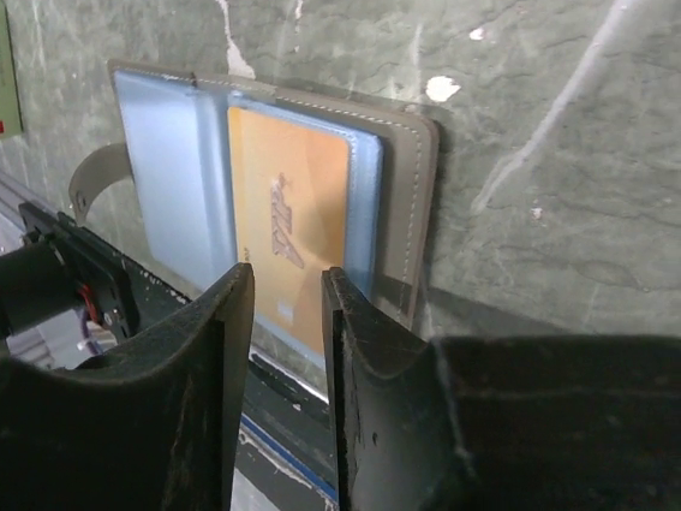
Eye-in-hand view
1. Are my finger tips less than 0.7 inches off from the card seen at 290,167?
nope
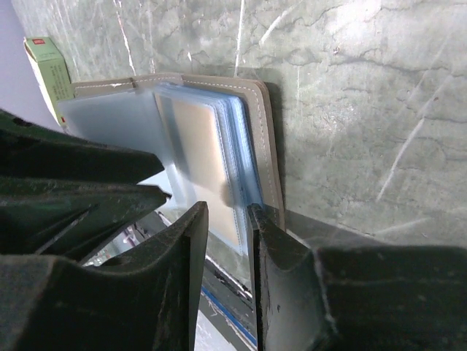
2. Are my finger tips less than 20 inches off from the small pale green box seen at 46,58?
yep
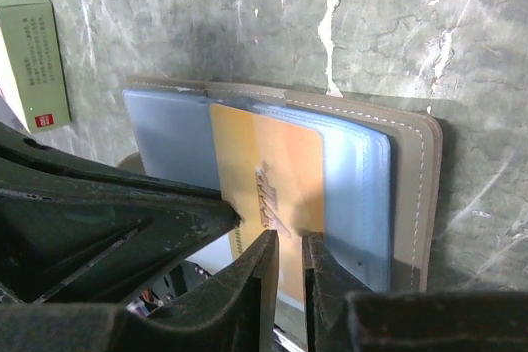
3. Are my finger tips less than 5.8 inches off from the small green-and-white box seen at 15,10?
nope
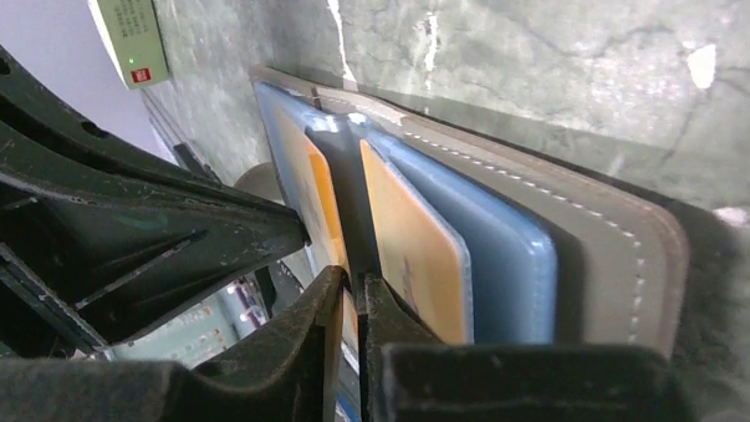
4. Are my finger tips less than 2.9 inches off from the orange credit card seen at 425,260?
yep
